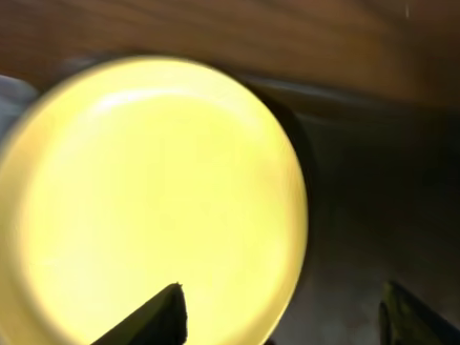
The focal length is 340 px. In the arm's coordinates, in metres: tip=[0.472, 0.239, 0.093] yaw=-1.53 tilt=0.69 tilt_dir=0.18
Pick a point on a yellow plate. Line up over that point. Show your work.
Yellow plate: pixel (132, 200)
Spot straight below the gripper: (297, 295)
Error right in the picture ~ -0.101 m
Error up in the picture ~ 0.055 m
Picture right, in the arm's axes = (cos(yaw), sin(yaw)) = (cos(-1.53), sin(-1.53)) = (0.041, -0.999)
Picture up, in the arm's axes = (-sin(yaw), cos(yaw)) = (0.999, 0.041)
Move = error right * picture right + error up * picture up = -0.101 * (0.041, -0.999) + 0.055 * (0.999, 0.041) = (0.051, 0.103) m
Goal = tip + move = (0.472, 0.239) + (0.051, 0.103) = (0.523, 0.342) m
Distance to move = sqrt(0.051**2 + 0.103**2) = 0.115 m
Lined up already (within 0.02 m)? 0.115 >= 0.02, so no
